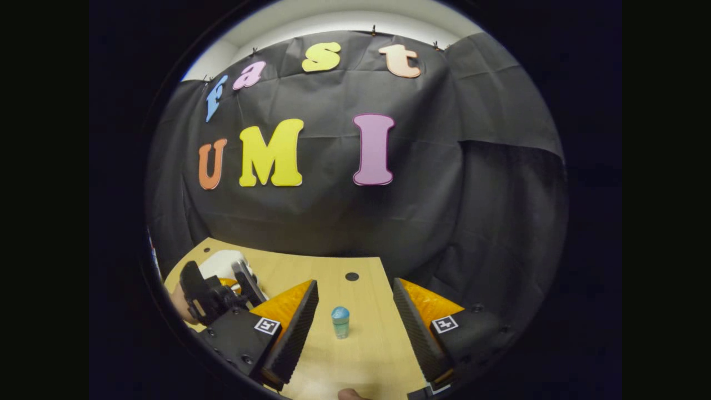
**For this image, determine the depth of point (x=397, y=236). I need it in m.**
Somewhere near 0.747 m.

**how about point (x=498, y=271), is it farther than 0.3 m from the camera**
yep

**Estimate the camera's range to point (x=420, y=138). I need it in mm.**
Roughly 660 mm.

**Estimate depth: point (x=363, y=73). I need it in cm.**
Approximately 57.2 cm.

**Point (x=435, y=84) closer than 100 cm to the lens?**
yep

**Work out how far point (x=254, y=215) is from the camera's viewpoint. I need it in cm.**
70.6 cm.

